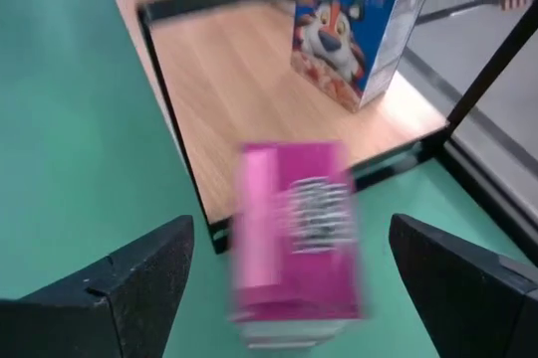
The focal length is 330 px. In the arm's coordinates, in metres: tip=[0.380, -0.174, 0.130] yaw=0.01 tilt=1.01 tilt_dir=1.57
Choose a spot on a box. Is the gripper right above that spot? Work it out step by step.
Box: at (295, 229)
Spot straight below the gripper: (302, 237)
Offset right in the picture: about -0.003 m
Offset up in the picture: about 0.003 m
Picture right, in the arm's axes = (cos(yaw), sin(yaw)) = (cos(0.01), sin(0.01)) = (1.000, 0.010)
Picture up, in the arm's axes = (-sin(yaw), cos(yaw)) = (-0.010, 1.000)
Move = offset right * picture right + offset up * picture up = -0.003 * (1.000, 0.010) + 0.003 * (-0.010, 1.000) = (-0.003, 0.003) m
New position = tip + move = (0.380, -0.174) + (-0.003, 0.003) = (0.377, -0.171) m
Distance to move = sqrt((-0.003)^2 + 0.003^2) = 0.004 m
Lined up (within 0.02 m)? 0.004 < 0.02, so yes
